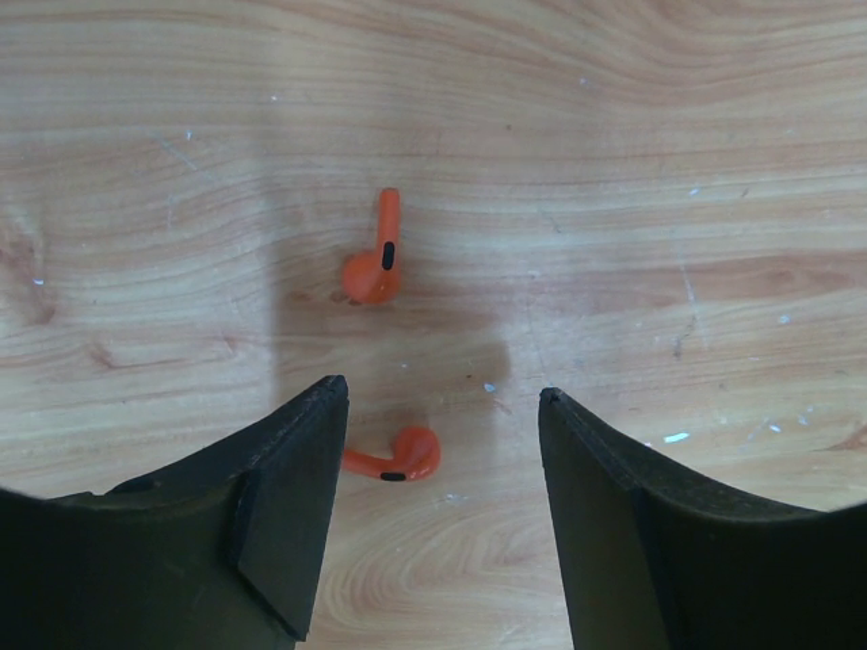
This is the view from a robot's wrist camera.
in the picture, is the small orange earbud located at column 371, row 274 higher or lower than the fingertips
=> Higher
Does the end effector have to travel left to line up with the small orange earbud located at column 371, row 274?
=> Yes
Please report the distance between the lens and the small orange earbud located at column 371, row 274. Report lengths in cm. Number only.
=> 14.7
